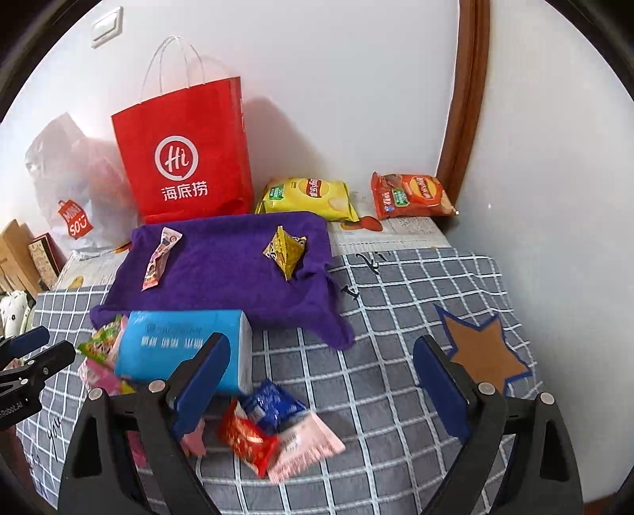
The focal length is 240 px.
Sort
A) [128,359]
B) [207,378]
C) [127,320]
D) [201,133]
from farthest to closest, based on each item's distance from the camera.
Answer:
1. [201,133]
2. [127,320]
3. [128,359]
4. [207,378]

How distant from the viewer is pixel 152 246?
36.5 centimetres

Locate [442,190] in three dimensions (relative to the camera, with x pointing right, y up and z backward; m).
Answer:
(0.275, 0.181, -0.492)

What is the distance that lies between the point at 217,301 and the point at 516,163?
578 mm

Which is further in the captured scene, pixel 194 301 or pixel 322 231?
pixel 322 231

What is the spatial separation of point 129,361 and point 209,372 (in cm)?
20.2

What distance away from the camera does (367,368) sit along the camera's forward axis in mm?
258

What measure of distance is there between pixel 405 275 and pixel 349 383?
193 millimetres

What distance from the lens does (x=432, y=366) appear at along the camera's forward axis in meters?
0.085

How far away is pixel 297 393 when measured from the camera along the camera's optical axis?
0.784ft

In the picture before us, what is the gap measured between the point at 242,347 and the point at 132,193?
0.421 m

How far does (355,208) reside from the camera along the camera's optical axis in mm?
506

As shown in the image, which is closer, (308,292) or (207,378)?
(207,378)

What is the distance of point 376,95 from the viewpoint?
408 millimetres

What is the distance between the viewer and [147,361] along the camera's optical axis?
0.625 ft

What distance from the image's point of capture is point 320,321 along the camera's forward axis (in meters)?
0.276

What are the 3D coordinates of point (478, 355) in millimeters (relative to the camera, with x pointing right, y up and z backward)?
(208, -115, -264)

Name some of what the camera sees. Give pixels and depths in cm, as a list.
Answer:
- yellow triangular chip packet (287,249): 32.5 cm
- purple towel (226,269): 35.9 cm
- long pink-and-white snack stick (161,253): 34.3 cm
- red paper bag (186,158): 32.9 cm
- blue box (182,349): 20.5 cm
- brown star (480,349): 27.1 cm
